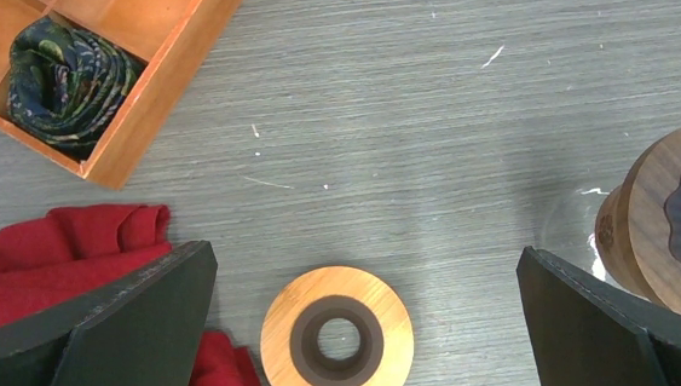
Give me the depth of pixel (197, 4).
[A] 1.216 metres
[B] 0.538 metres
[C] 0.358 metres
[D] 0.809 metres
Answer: C
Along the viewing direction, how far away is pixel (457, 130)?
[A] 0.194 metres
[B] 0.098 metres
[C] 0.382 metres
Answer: C
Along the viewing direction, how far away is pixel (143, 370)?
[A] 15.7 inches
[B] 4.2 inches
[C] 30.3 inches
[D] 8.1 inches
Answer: B
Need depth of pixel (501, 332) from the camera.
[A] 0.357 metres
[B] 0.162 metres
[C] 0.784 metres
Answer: A
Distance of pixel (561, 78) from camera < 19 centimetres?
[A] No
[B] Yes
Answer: A
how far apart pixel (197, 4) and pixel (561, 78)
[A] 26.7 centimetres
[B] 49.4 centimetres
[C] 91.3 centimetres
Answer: A
